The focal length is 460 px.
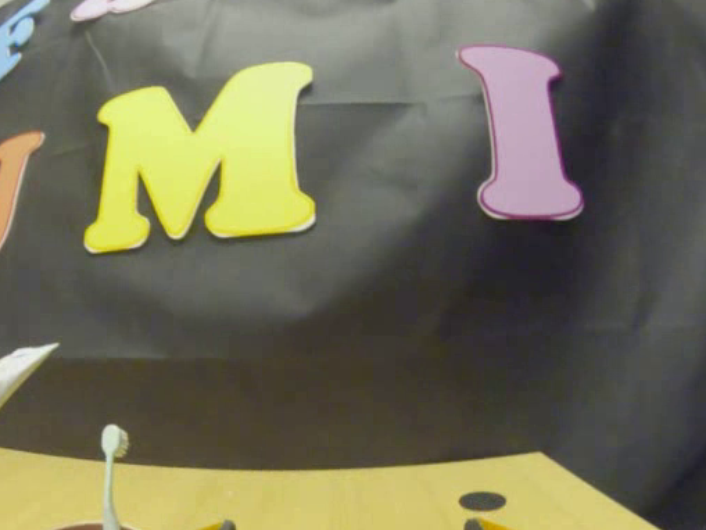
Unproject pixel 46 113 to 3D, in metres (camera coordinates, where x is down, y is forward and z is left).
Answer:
(-0.359, 0.648, 0.571)

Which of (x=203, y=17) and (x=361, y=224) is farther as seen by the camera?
(x=203, y=17)

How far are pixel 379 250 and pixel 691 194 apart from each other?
0.493 meters

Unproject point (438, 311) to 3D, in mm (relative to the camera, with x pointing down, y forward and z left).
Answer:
(65, 550, -109)

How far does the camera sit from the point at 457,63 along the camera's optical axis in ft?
1.981

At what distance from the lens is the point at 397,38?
2.094 ft

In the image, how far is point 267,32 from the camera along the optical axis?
0.662m

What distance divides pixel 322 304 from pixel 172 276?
0.213m

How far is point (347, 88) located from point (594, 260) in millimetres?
445

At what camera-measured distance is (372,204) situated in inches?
22.47

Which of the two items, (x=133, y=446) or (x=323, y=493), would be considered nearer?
(x=323, y=493)

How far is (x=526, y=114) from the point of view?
0.553 m

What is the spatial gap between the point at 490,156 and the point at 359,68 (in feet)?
0.839

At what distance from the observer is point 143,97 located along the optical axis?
647mm

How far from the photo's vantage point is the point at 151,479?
0.485 m

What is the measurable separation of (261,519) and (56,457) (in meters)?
0.402

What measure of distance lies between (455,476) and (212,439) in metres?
0.333

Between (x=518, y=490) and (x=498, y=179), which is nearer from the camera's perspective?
(x=518, y=490)

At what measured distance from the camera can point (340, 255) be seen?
563mm

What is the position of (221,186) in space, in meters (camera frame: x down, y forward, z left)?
(-0.130, 0.602, 0.184)

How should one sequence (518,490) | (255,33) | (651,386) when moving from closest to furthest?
(518,490) → (651,386) → (255,33)

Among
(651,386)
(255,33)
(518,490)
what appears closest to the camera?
(518,490)

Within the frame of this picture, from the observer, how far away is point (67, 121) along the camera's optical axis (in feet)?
2.108
